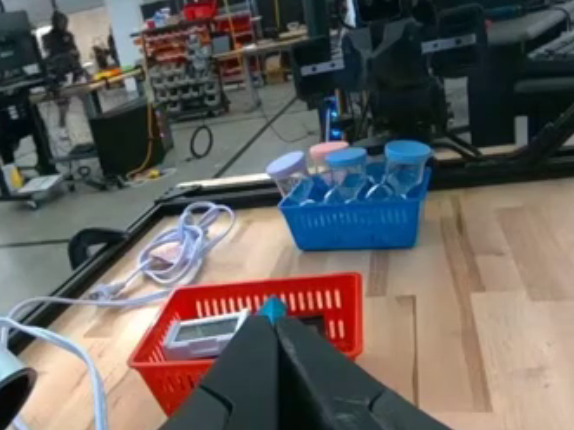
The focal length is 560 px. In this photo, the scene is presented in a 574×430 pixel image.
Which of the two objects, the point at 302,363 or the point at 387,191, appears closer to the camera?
the point at 302,363

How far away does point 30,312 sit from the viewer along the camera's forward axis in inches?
21.34

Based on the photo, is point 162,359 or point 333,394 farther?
point 162,359

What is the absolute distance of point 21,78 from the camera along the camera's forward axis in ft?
12.244

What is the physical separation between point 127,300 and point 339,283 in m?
0.247

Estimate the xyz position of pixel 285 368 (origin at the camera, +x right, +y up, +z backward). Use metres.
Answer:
(0.000, -0.023, -0.085)

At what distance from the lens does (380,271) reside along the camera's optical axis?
56.1 centimetres

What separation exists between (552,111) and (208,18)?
441.0 centimetres

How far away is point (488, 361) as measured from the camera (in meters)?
0.403

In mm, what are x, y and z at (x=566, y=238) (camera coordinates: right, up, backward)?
(265, -23, -566)

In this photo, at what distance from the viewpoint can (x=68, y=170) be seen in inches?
173.66

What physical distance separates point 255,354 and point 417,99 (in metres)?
0.663

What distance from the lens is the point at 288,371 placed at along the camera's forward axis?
0.085 m

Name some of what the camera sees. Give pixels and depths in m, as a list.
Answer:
- flat white clock [200, 335]: 0.400 m

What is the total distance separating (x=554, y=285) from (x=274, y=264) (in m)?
0.267

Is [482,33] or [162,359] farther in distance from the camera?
[482,33]

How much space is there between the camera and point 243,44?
511.9 centimetres

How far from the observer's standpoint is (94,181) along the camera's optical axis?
4.306 m
